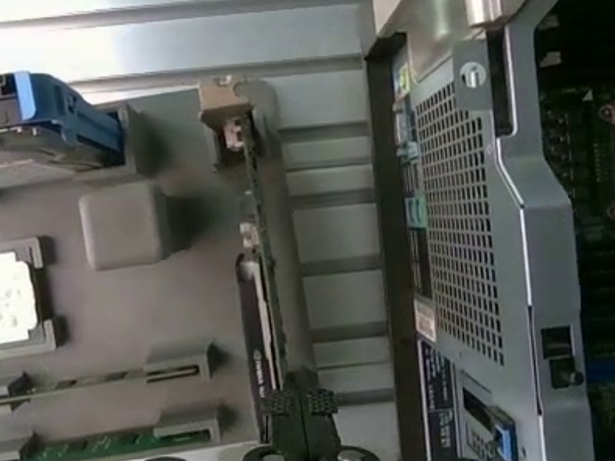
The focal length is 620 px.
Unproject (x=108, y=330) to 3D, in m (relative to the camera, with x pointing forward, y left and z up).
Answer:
(0.348, 0.115, -0.058)

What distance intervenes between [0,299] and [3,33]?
0.513ft

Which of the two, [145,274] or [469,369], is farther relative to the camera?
[145,274]

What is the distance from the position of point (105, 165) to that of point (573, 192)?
0.256m

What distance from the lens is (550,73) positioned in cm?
35.1

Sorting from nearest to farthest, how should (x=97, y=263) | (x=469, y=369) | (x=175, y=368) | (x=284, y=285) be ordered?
(x=97, y=263), (x=469, y=369), (x=175, y=368), (x=284, y=285)

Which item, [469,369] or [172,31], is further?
[172,31]

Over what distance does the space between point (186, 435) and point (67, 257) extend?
0.121 m

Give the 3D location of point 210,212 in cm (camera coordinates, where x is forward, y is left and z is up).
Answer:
(35.2, 5.6, 1.0)

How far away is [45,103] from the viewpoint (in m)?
0.198

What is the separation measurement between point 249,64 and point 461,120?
0.513ft

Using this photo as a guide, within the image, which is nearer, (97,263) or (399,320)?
(97,263)

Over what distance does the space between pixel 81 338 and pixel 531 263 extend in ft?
0.834

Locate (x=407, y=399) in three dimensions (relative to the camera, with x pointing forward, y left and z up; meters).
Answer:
(0.357, -0.057, -0.097)

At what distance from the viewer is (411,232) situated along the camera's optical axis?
1.132 ft

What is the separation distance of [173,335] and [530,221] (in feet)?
0.722

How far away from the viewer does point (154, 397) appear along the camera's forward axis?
1.148ft

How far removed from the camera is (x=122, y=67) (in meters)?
0.353

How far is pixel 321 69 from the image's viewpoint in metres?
0.362

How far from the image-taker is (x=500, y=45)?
0.710 feet

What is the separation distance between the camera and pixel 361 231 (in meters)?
0.367

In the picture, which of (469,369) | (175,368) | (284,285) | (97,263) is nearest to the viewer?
(97,263)

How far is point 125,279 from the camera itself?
1.143 feet
